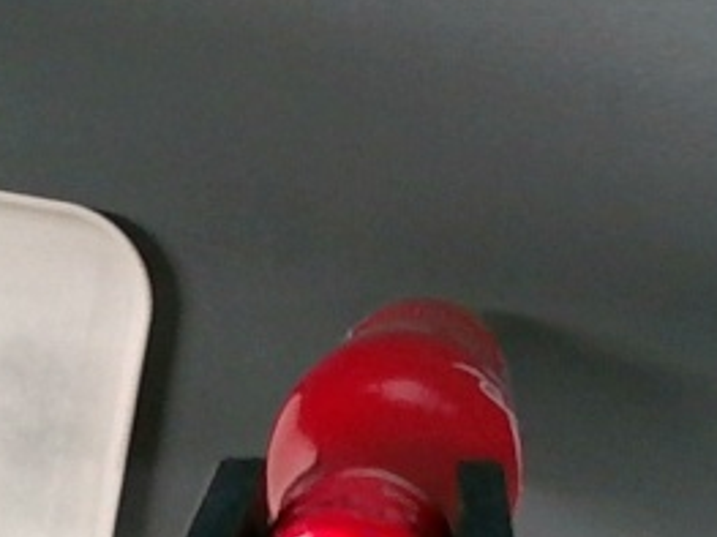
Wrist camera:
Along the camera's viewing axis, the small red coke bottle @ (377, 527) is 5.5 inches out.
Taking depth into account, the small red coke bottle @ (377, 527) and point (254, 124) are 9.3 inches apart.
Looking through the camera, point (590, 448) is about 14.1 inches away.
As far as I can tell, point (532, 44) is 13.7 inches from the camera.
Straight-line distance, point (663, 197) to point (355, 42): 4.6 inches.
